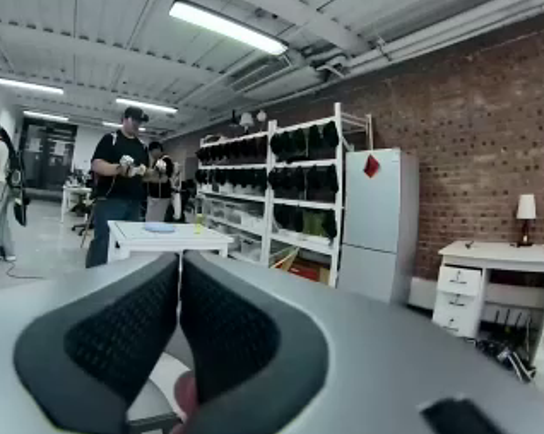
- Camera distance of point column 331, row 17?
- 2.16 m
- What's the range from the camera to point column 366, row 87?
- 2.79 m
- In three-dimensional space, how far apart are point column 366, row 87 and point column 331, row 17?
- 0.92 m
